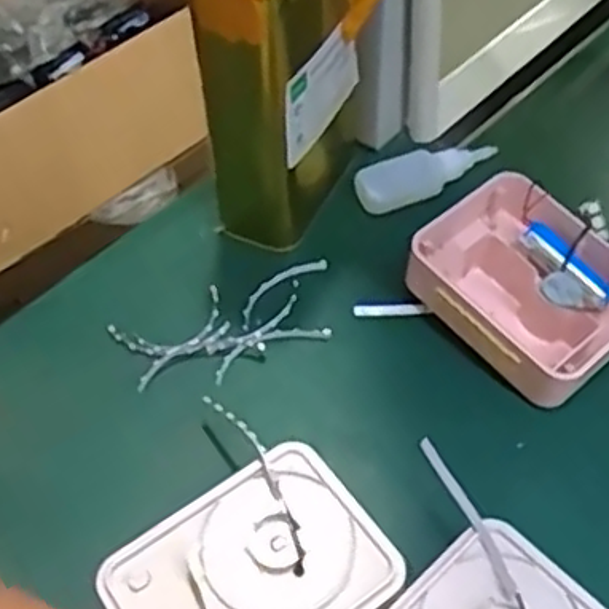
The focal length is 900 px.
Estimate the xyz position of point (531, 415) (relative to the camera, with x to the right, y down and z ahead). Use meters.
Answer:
(0.132, 0.064, 0.526)

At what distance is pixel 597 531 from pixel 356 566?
140 millimetres

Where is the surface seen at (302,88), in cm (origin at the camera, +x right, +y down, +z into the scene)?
(-0.1, -12.7, 52.2)

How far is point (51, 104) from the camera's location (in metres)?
1.273

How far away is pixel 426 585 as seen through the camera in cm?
42.9

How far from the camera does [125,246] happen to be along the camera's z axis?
61.9 centimetres

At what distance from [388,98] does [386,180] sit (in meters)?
0.061

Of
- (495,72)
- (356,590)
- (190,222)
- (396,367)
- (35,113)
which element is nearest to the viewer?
(356,590)

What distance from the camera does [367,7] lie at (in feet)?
1.771

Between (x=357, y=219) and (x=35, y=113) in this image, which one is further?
(x=35, y=113)

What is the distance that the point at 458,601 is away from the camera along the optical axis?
423mm

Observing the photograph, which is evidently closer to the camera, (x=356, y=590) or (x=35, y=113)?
(x=356, y=590)

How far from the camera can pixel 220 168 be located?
0.582m

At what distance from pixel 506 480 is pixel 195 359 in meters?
0.198

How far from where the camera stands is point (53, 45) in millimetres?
1360

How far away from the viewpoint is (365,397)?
0.542 meters

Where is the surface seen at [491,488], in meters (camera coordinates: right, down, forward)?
(0.103, 0.101, 0.498)

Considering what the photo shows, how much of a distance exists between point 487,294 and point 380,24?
7.47 inches

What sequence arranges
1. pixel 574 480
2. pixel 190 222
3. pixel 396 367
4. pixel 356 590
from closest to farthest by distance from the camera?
pixel 356 590, pixel 574 480, pixel 396 367, pixel 190 222

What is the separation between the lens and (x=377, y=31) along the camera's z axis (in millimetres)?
582

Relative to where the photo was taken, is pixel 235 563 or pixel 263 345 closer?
pixel 235 563

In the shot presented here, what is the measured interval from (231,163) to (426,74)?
157 mm

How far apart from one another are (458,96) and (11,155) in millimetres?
710
